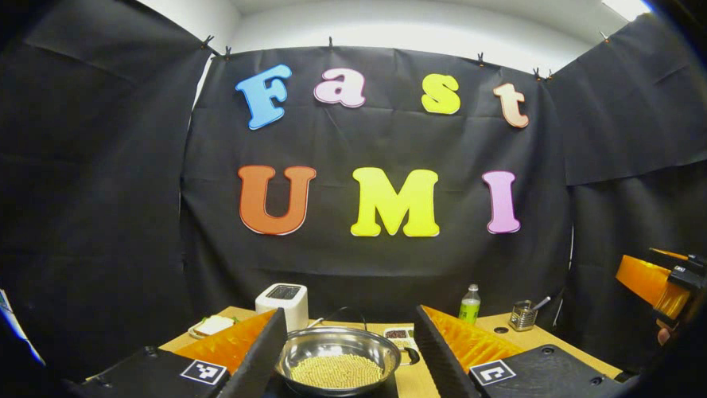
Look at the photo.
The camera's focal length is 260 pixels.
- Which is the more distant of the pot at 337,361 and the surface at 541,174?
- the surface at 541,174
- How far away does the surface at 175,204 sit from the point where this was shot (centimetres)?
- approximately 83.6 centimetres
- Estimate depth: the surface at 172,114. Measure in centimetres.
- approximately 81.0 centimetres
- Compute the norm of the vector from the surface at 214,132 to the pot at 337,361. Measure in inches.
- approximately 41.8 inches
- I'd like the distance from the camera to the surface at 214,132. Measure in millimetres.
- approximately 958 millimetres
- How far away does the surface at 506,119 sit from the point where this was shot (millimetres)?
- approximately 945 millimetres
